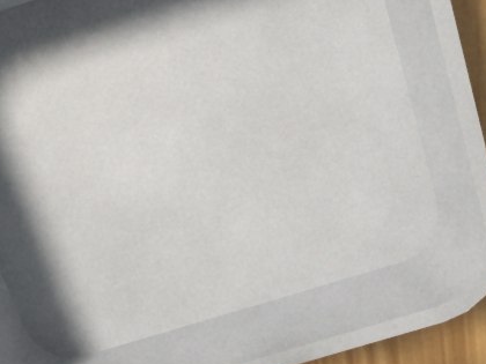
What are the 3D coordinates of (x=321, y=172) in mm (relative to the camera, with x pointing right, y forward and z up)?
(35, 200, 4)

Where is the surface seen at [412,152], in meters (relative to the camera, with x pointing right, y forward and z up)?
(0.076, 0.196, 0.013)

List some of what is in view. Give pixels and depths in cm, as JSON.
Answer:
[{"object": "bin", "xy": [185, 173], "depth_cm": 20.5}]

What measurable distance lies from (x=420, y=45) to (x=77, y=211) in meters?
0.162

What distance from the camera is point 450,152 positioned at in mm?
163

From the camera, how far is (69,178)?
209mm

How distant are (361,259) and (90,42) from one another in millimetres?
154

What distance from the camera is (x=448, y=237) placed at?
18.6 cm

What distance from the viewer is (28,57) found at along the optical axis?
0.202 m

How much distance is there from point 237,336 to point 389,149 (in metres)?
0.104

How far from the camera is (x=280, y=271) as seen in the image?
20.9cm

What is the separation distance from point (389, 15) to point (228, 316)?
0.152 metres

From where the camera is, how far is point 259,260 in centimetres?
20.9

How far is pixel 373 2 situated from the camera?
18.7 centimetres

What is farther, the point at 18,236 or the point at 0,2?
the point at 18,236

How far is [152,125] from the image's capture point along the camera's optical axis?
0.202 metres
